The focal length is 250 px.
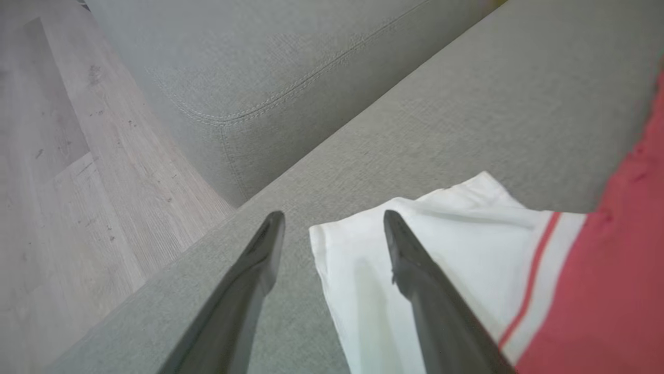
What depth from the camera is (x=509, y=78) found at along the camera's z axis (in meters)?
0.205

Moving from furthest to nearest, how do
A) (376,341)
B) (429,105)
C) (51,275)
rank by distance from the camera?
(51,275) > (429,105) > (376,341)

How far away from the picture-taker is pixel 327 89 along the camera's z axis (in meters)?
0.300

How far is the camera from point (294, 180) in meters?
0.199

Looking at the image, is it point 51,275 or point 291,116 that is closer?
point 291,116

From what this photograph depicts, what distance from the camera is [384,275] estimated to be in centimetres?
14.4

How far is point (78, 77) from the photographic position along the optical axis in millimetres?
881

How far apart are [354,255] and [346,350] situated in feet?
0.167

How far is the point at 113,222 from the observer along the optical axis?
0.606m

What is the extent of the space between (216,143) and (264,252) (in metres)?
0.248

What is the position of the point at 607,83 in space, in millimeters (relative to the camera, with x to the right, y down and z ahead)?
(216, -89, 185)

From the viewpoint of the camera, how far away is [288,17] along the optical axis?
299 millimetres

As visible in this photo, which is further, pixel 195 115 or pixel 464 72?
pixel 195 115

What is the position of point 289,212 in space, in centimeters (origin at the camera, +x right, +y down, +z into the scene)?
(-3.0, 1.0, 18.1)

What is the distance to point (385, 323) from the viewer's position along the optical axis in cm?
13.2

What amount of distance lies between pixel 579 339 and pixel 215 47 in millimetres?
397

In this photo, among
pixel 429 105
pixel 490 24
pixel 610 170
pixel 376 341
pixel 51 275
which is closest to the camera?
pixel 376 341

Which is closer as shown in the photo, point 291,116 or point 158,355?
point 158,355

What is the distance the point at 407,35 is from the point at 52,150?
1052mm

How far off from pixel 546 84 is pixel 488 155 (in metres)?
0.091

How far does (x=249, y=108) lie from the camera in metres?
0.275

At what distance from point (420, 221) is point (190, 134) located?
0.282 m

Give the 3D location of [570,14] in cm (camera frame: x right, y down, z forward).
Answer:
(24.0, -18.4, 23.6)
